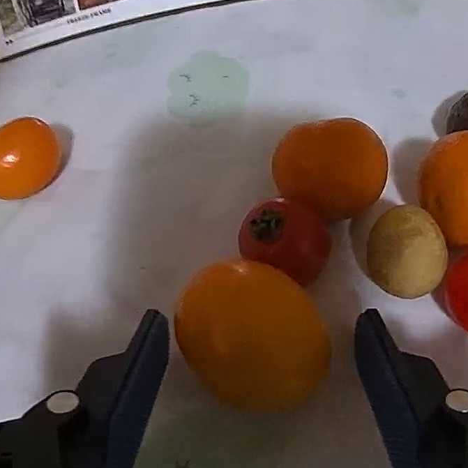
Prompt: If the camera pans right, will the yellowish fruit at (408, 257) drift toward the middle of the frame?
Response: Yes.

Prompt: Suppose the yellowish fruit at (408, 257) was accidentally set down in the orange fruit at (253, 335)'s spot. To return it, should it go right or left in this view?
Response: Right.

